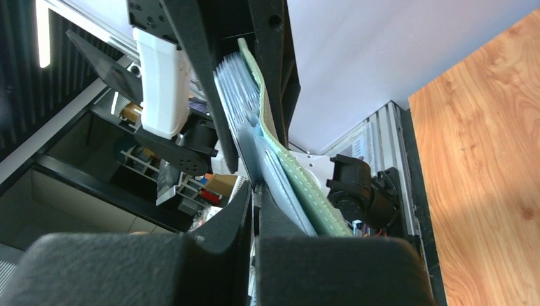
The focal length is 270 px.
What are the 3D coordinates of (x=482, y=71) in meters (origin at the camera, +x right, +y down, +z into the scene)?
(0.382, -0.141, 0.482)

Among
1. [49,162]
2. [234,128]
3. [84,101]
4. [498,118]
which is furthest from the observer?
[84,101]

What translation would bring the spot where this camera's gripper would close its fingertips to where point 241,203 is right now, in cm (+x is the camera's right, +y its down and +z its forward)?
(-0.4, 0.1, -4.1)

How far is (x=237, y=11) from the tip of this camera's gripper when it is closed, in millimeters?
108

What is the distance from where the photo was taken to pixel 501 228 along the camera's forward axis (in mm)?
336

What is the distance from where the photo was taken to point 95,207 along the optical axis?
12.712 feet

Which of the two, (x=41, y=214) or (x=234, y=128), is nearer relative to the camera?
(x=234, y=128)

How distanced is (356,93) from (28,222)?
4.745 metres

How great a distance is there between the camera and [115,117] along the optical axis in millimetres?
4380

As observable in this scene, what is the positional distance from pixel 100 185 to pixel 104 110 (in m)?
1.253

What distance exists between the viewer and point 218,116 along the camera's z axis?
16.2cm

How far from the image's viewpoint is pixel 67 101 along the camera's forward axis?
13.342 ft

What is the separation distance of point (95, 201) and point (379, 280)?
14.897 ft

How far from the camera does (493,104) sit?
16.97 inches

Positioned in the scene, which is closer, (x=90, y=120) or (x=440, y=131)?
(x=440, y=131)

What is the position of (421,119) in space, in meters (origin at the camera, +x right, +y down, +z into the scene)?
(0.313, -0.065, 0.554)

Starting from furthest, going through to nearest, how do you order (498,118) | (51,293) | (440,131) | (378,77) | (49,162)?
(49,162) → (378,77) → (440,131) → (498,118) → (51,293)

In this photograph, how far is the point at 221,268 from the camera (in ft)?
0.157

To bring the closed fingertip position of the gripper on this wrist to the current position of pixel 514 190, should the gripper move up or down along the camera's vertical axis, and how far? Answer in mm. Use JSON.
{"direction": "down", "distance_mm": 30}

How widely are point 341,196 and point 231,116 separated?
31.9 centimetres

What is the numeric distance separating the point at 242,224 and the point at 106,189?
4443 millimetres

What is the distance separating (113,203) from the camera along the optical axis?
12.482 ft

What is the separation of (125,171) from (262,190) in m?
4.920

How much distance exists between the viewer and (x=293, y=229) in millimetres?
83

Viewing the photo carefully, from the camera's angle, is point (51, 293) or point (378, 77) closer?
point (51, 293)

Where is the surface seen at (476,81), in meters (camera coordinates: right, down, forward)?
(0.372, -0.124, 0.484)

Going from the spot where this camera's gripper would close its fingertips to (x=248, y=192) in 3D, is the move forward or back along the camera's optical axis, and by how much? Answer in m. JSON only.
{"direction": "back", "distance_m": 0.027}
